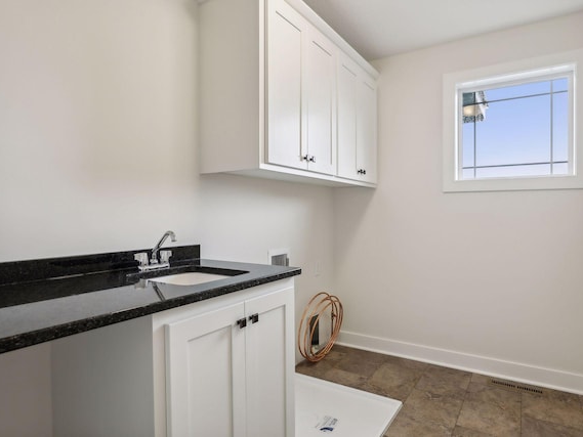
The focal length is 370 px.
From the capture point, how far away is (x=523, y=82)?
9.10 ft

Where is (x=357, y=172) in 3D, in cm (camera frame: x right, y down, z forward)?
(50, -35, 282)

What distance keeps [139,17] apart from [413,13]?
1766 millimetres

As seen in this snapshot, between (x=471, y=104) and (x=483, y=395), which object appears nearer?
(x=483, y=395)

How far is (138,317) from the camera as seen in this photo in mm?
1013

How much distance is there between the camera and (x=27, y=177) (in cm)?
132

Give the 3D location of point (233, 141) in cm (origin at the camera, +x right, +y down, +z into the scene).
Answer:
(-30, -40, 188)

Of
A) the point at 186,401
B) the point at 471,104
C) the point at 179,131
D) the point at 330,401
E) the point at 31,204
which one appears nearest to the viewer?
the point at 186,401

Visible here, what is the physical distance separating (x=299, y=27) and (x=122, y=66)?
99 cm

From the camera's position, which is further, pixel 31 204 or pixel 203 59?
pixel 203 59

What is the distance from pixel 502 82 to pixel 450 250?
1.34m

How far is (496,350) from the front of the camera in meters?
2.76

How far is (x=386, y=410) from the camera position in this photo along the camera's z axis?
221 centimetres

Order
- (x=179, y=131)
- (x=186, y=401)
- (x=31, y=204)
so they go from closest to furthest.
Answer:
1. (x=186, y=401)
2. (x=31, y=204)
3. (x=179, y=131)

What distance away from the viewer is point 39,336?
0.78m

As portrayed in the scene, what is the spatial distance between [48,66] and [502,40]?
2.93 metres

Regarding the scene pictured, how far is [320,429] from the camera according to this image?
2.04 m

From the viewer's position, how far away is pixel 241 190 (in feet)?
7.46

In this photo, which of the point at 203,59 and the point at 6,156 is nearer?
the point at 6,156

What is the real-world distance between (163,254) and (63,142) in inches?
24.6

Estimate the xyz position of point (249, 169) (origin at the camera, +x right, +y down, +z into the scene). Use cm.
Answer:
(-22, -25, 187)

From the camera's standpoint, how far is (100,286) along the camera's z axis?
125 centimetres

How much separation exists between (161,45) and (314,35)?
2.98ft
